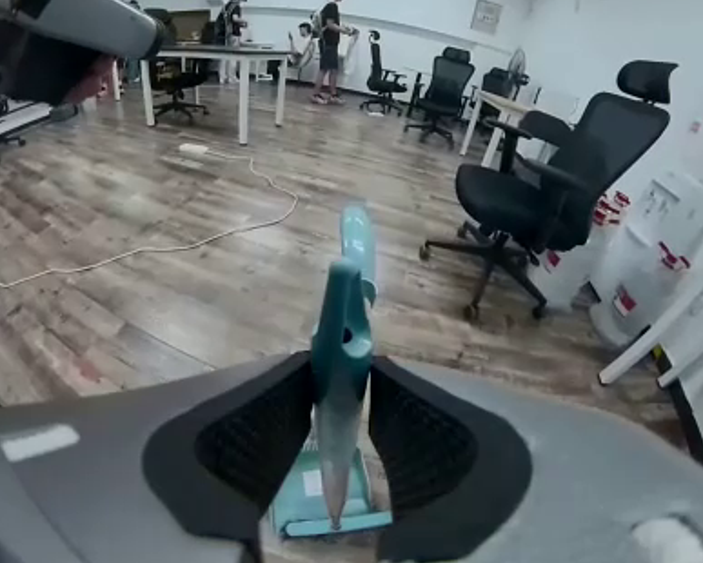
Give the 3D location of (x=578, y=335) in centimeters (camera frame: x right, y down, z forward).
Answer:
(111.3, 31.0, 115.9)

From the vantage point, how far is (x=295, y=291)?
3.575 ft

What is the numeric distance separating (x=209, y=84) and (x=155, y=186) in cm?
378.1

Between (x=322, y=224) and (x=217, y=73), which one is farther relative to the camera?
(x=217, y=73)

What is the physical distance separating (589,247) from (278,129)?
262.5 centimetres

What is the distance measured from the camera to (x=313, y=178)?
1.763m

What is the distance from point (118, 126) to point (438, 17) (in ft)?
15.927

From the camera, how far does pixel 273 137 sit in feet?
7.235

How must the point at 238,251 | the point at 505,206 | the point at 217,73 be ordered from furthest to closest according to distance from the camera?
the point at 217,73 > the point at 238,251 > the point at 505,206

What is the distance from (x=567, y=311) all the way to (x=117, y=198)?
257.9 cm

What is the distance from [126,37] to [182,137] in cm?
252.5

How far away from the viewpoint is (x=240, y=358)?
85.8 cm

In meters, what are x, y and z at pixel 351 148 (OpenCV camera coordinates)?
(0.006, -1.227, 2.319)

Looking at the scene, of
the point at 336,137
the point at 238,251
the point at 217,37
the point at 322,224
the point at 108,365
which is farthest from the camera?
the point at 217,37

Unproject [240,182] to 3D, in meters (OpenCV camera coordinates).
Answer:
(-0.707, -0.610, 1.571)

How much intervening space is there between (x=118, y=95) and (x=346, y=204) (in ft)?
12.689

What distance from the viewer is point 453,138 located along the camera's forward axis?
3204 mm

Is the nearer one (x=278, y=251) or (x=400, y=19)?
(x=278, y=251)

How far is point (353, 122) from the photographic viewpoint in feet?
9.681

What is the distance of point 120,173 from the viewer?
139.9 cm

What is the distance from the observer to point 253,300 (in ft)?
3.352

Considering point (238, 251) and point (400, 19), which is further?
point (400, 19)

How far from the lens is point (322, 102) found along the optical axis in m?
3.494
